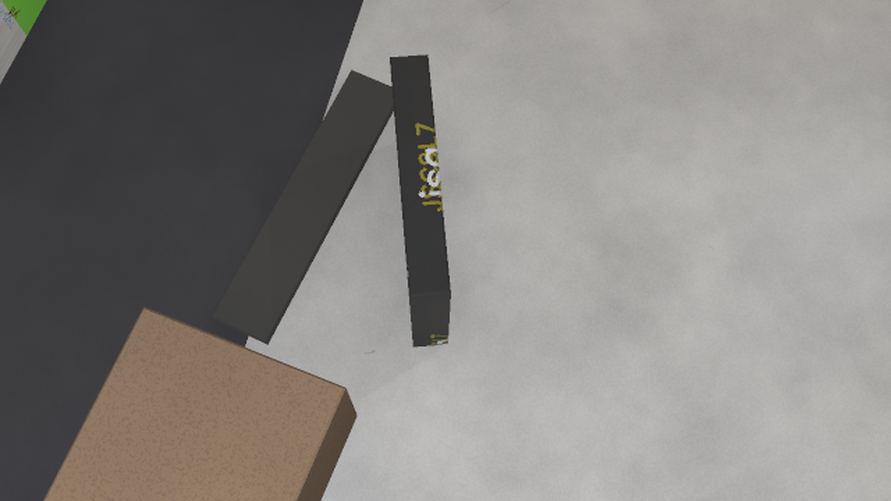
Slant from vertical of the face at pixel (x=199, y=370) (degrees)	90 deg
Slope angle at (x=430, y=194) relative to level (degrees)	0 deg
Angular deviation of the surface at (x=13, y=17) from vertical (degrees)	0 deg
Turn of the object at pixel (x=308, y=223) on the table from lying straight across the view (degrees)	65 deg
